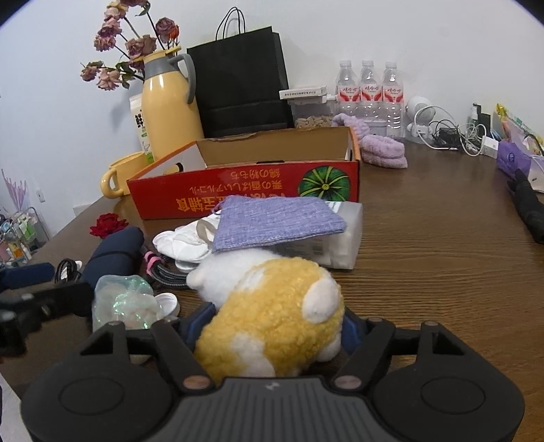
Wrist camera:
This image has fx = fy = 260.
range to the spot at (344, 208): 23.2 centimeters
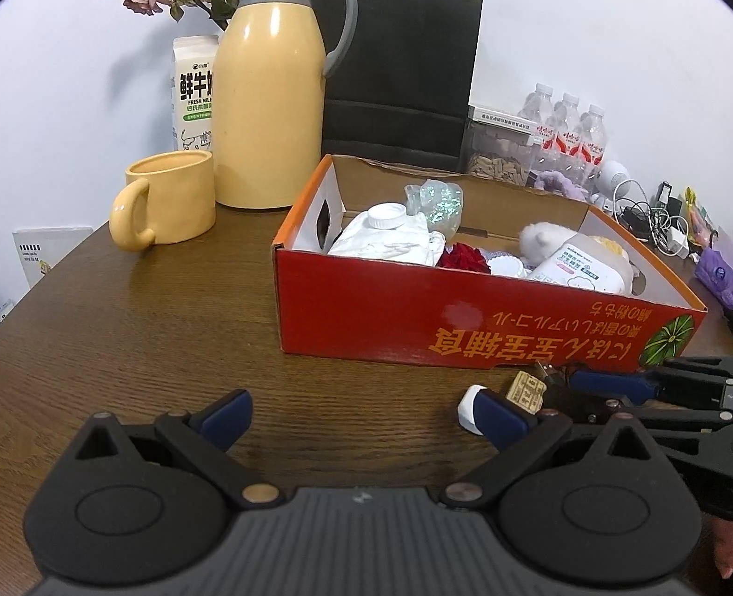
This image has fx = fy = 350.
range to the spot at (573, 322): 18.6 centimeters
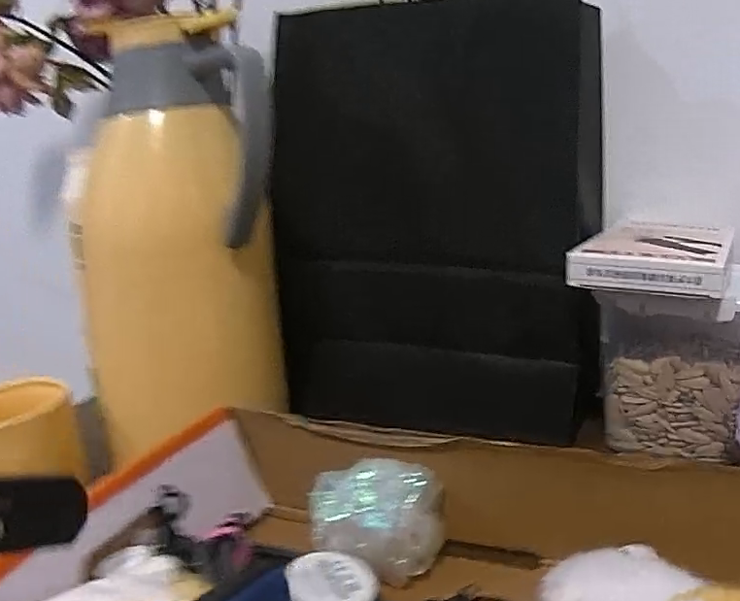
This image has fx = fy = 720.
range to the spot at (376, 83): 53.8 centimeters
